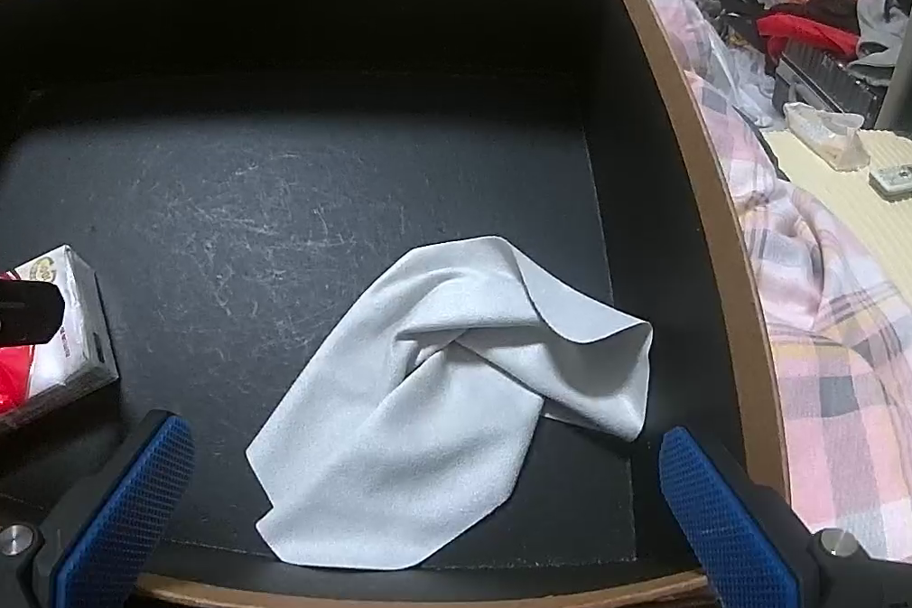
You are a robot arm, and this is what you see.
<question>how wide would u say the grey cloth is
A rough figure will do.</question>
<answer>around 86 millimetres</answer>
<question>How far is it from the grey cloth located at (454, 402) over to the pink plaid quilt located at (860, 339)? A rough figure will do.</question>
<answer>around 159 millimetres</answer>
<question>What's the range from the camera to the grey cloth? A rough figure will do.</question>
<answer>around 173 millimetres</answer>
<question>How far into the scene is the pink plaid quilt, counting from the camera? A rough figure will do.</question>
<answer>around 164 millimetres</answer>
